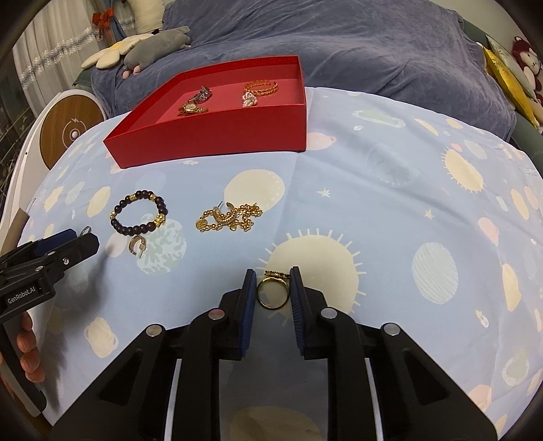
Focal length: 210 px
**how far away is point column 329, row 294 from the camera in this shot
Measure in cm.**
11.7 cm.

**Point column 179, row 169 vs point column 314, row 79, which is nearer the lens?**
Point column 179, row 169.

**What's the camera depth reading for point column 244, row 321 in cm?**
7.6 cm.

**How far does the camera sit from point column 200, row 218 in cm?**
15.9 cm.

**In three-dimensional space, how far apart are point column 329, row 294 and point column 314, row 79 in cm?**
73.3 cm.

